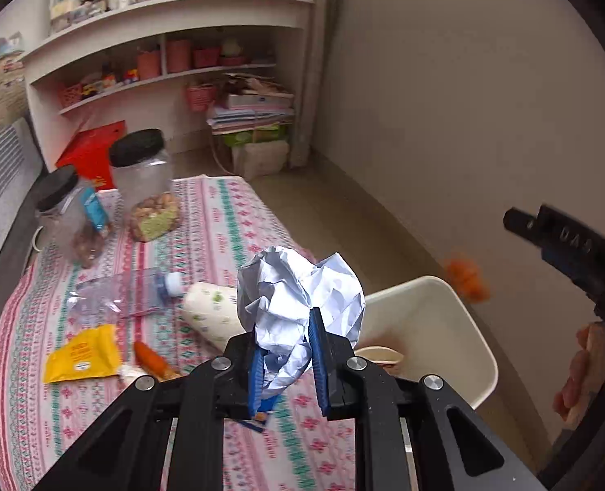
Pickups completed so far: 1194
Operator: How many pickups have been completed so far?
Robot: 1194 pickups
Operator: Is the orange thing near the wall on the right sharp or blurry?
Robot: It's blurry.
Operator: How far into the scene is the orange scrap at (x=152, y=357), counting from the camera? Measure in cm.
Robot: About 22.6 centimeters.
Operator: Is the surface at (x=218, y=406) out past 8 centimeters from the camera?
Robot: No.
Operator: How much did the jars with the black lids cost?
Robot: I can't tell from the photo.
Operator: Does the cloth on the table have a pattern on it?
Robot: Yes, it does.
